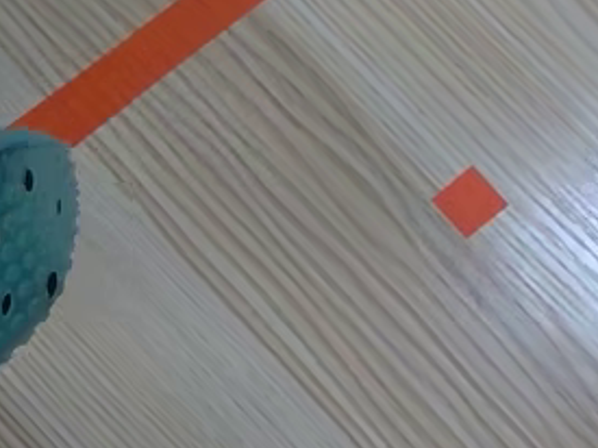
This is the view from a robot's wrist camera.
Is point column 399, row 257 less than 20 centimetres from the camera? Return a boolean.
false
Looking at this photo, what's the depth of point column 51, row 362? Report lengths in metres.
It's roughly 0.292 metres from the lens.
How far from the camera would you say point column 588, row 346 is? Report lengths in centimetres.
Around 28.9 centimetres.
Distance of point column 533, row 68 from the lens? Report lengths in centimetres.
30.9 centimetres or so.
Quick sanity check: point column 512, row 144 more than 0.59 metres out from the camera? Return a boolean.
false
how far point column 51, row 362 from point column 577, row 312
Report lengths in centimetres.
Roughly 17.6 centimetres.
